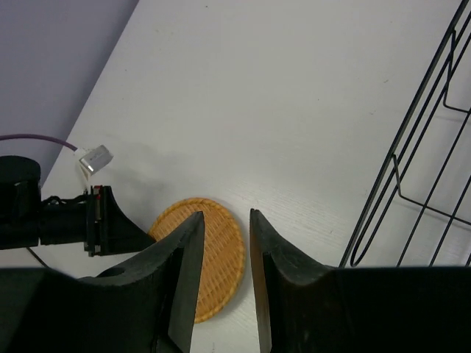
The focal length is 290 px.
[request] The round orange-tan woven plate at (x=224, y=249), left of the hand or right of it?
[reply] The answer is left.
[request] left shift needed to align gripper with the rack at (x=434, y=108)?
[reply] nope
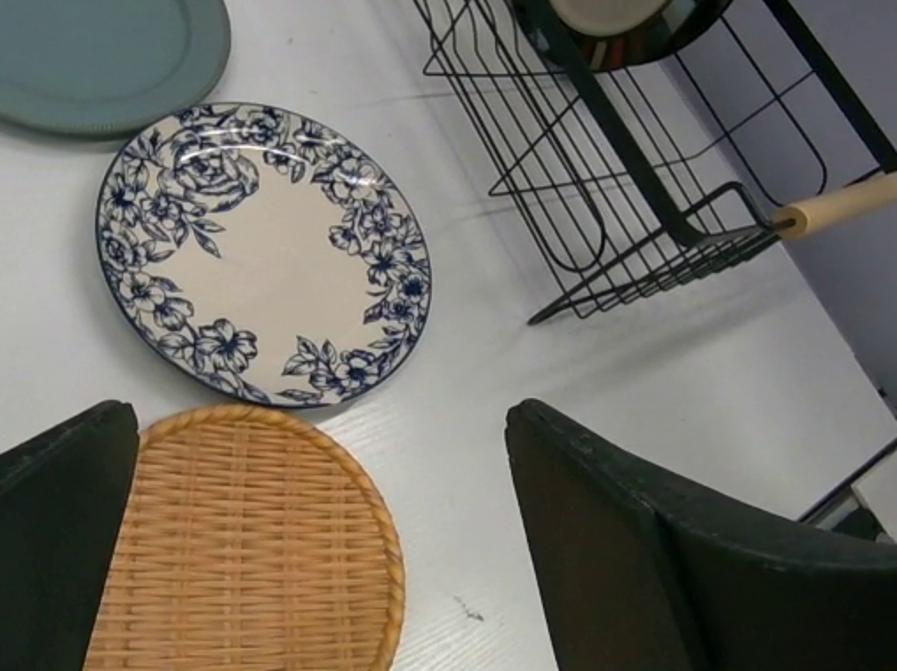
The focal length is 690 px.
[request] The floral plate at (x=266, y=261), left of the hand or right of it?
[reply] The answer is left.
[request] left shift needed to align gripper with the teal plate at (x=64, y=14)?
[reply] yep
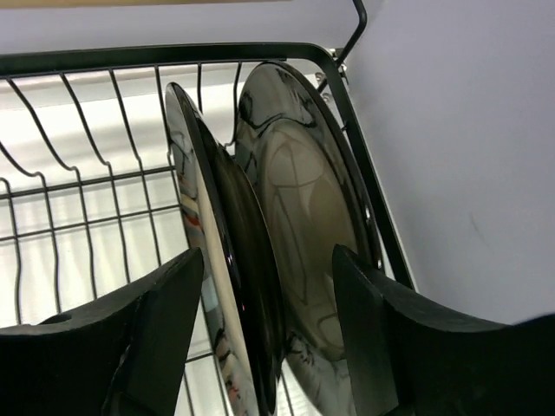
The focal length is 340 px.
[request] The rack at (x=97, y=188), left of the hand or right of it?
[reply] The answer is left.
